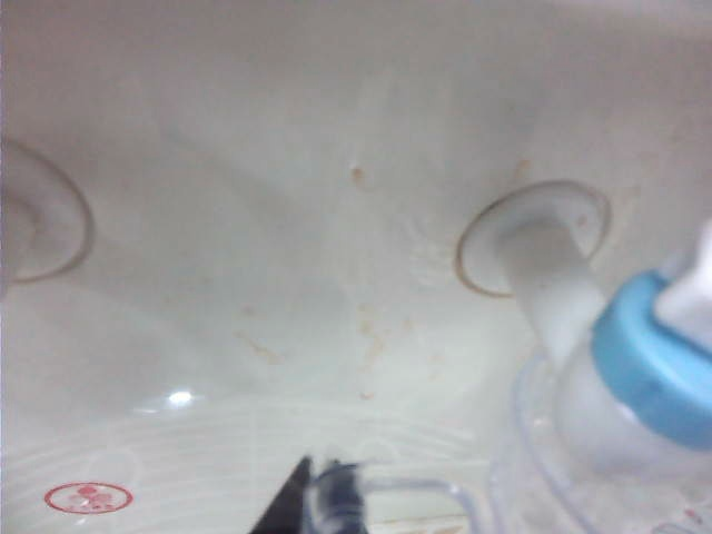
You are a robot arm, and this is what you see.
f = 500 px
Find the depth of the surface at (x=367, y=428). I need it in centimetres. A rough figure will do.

It's roughly 16 cm from the lens.

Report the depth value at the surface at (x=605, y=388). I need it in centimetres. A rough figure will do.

About 7 cm.

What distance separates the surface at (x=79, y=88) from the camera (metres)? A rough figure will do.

Looks like 0.07 m.

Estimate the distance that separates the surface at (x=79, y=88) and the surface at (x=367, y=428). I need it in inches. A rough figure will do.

roughly 5 in

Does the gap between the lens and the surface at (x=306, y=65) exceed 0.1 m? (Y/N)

N

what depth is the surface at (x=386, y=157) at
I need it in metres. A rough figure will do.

That's 0.09 m.

